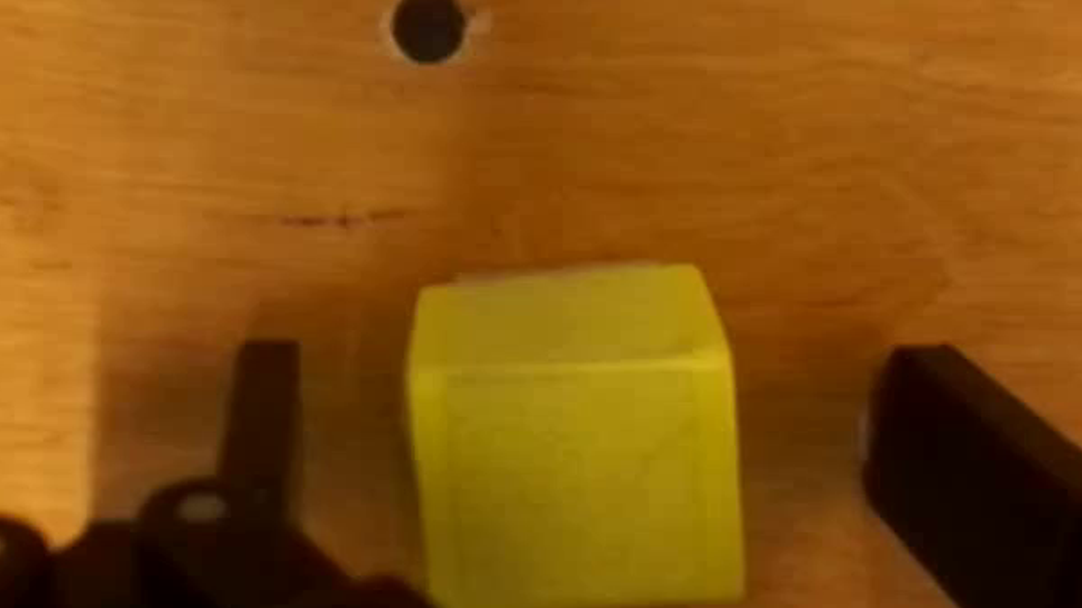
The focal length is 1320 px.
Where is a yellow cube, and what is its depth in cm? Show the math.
Pixel: (579, 466)
Endpoints: (410, 450), (736, 429)
Apparent size = sqrt((736 - 410)^2 + (450 - 429)^2) = 327 px
True size ≈ 3.6 cm
Depth = focal length * true size / apparent size = 1320 * 3.6 / 327 = 14.5 cm
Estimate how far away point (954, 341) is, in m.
0.167
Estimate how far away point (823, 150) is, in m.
0.165
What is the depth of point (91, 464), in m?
0.180
